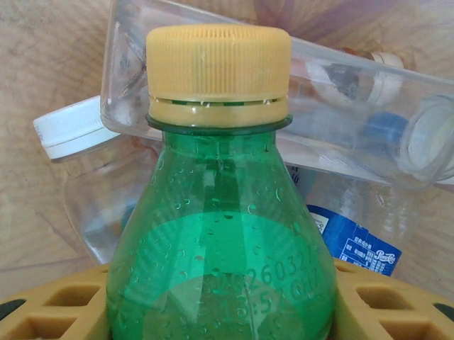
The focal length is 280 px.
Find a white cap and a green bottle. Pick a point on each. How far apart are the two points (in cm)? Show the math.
White cap: at (69, 130), depth ≈ 11.0 cm
Green bottle: at (221, 258), depth ≈ 5.5 cm
Gap in the image plane ≈ 6.9 cm
Depth gap = 11.0 − 5.5 = 5.5 cm
Distance = √(gap in the image plane² + depth gap²) = √(6.9² + 5.5²) = 8.8 cm
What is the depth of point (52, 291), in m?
0.068
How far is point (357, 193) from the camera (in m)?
0.144
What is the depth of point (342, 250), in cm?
13.9
